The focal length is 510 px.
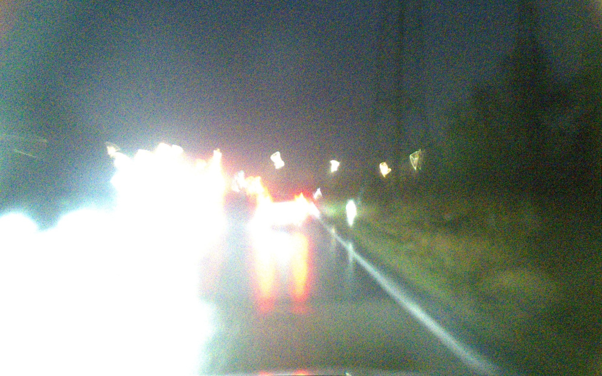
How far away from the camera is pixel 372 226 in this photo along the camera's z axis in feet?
75.6

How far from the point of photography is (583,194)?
464 inches

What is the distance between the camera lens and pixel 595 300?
7.49 m

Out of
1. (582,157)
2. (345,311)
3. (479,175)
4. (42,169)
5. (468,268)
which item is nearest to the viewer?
(345,311)

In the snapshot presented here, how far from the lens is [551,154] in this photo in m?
17.2

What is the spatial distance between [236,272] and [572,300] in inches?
220

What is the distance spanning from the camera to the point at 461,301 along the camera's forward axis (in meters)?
7.21

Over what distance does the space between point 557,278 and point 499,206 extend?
32.0ft

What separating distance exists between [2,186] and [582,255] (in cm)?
3507

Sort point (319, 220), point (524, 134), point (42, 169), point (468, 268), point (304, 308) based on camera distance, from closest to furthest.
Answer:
1. point (304, 308)
2. point (468, 268)
3. point (319, 220)
4. point (524, 134)
5. point (42, 169)

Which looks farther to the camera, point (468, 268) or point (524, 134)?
point (524, 134)

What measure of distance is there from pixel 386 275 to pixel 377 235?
864 centimetres

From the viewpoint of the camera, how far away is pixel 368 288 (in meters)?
7.68

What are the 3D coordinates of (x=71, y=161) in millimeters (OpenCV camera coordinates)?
(-17072, -1637, 36783)

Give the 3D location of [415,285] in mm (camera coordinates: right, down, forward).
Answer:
(1860, 1629, 8593)

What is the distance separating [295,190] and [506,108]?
9.76m

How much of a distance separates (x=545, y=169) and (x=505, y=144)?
292 centimetres

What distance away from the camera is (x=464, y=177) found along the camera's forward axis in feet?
72.9

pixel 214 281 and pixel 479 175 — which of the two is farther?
pixel 479 175

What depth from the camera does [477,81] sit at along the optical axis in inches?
1913

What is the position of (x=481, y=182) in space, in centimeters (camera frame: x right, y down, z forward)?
(712, -11, 2058)

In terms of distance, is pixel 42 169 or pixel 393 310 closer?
pixel 393 310

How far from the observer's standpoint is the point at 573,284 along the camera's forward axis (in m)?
7.91
